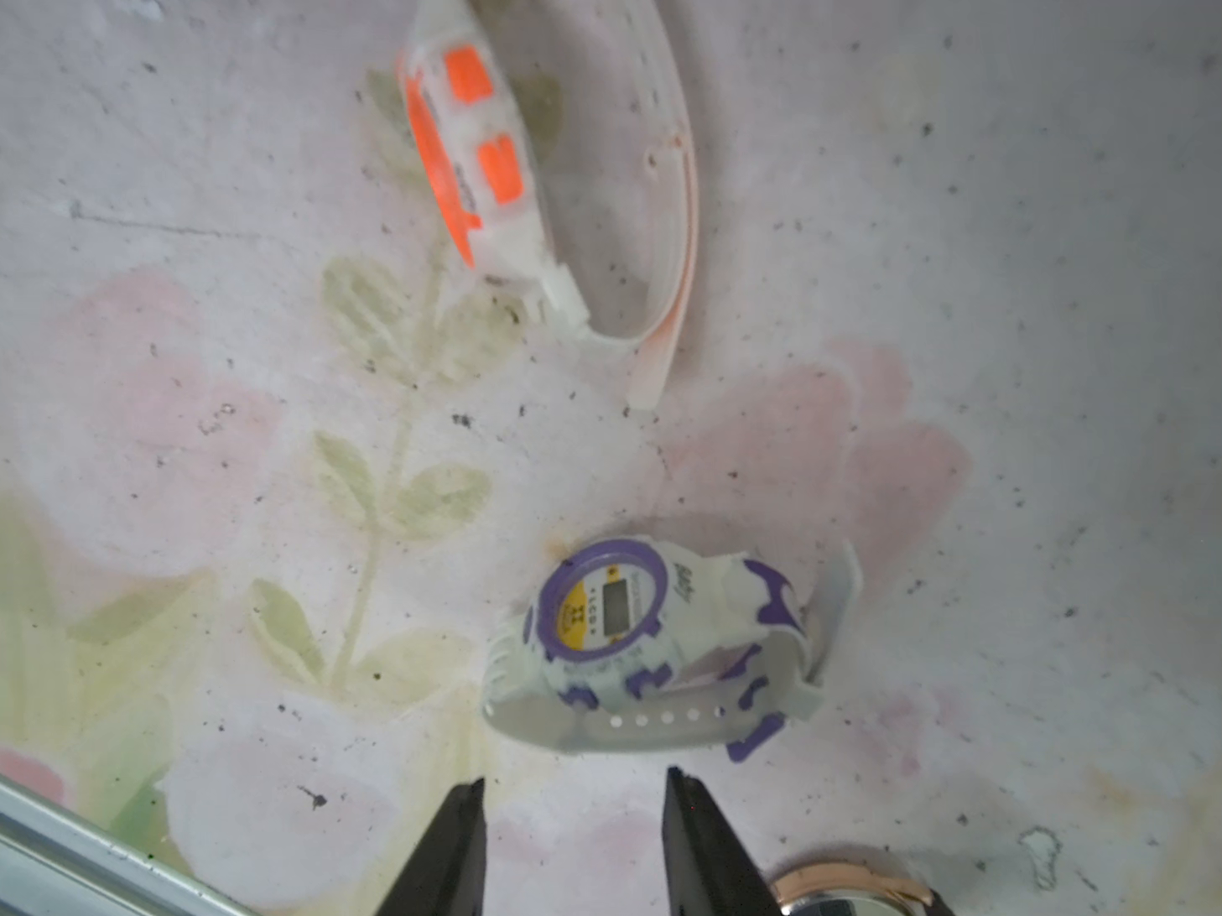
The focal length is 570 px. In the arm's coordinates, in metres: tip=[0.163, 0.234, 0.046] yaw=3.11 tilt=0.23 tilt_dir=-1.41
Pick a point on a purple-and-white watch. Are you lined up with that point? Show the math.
Purple-and-white watch: at (603, 610)
Spot straight below the gripper: (579, 688)
Error right in the picture ≈ 0.005 m
Error up in the picture ≈ 0.027 m
Picture right, in the arm's axes = (cos(yaw), sin(yaw)) = (cos(3.11), sin(3.11)) = (-1.000, 0.032)
Picture up, in the arm's axes = (-sin(yaw), cos(yaw)) = (-0.032, -1.000)
Move = error right * picture right + error up * picture up = 0.005 * (-1.000, 0.032) + 0.027 * (-0.032, -1.000) = (-0.006, -0.027) m
Goal = tip + move = (0.163, 0.234) + (-0.006, -0.027) = (0.157, 0.207) m
Distance to move = sqrt((-0.006)^2 + (-0.027)^2) = 0.028 m
Lined up (within 0.02 m)? 0.028 >= 0.02, so no
